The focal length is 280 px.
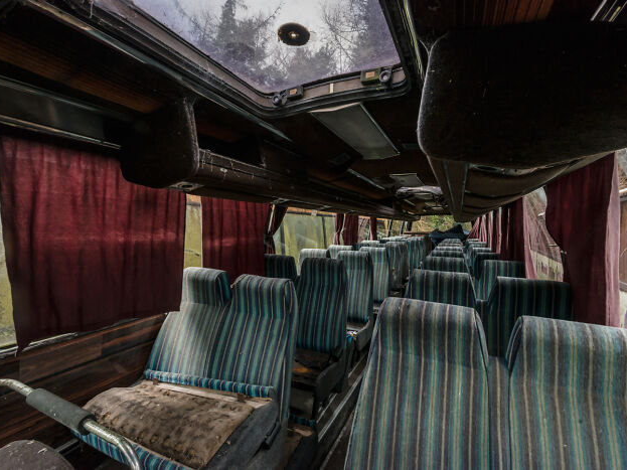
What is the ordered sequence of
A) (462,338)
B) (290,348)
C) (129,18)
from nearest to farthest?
(129,18) → (462,338) → (290,348)

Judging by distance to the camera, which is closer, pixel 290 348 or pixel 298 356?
pixel 290 348

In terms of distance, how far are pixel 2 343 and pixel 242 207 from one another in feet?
7.54

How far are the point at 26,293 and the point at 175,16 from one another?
182 cm

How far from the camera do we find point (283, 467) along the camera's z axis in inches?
82.3

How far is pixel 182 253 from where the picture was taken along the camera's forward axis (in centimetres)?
271

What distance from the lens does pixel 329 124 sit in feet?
7.07

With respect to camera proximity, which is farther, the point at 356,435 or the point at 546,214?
the point at 546,214

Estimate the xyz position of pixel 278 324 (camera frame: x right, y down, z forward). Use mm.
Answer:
(-270, 705, 2242)

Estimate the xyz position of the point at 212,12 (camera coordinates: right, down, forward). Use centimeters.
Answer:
(-41, -92, 119)

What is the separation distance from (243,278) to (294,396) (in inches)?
48.6

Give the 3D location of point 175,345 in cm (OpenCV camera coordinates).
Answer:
(-119, 96, 251)

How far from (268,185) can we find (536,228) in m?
5.32

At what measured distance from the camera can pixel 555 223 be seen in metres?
2.14

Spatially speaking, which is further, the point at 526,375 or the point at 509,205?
the point at 509,205

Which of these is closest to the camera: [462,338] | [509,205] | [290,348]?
[462,338]

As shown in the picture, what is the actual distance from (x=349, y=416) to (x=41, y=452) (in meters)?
2.64

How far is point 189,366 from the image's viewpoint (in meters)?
2.39

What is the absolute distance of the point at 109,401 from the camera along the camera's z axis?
1.99 meters

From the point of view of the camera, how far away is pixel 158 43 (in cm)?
120

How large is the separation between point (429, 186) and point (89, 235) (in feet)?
17.0

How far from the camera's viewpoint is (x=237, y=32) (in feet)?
4.31

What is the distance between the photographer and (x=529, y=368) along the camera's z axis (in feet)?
3.88
